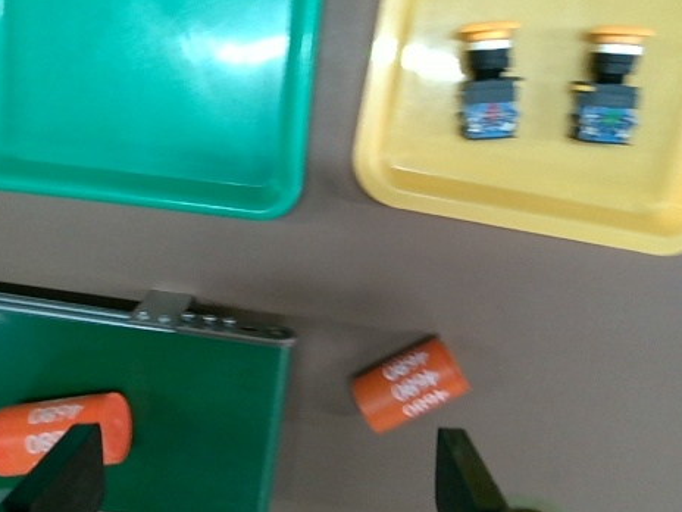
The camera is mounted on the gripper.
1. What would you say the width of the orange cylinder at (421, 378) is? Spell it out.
five centimetres
